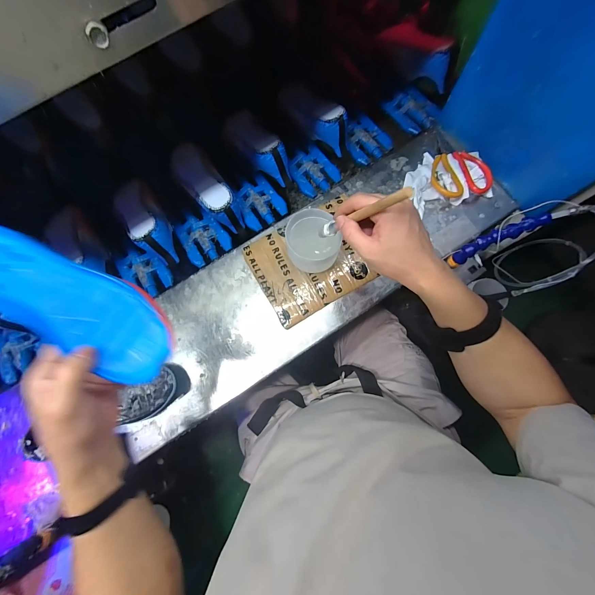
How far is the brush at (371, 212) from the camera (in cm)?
31.5
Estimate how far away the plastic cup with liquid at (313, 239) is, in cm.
46.6
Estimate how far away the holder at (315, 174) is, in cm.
59.2
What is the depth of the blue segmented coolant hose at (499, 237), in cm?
43.8
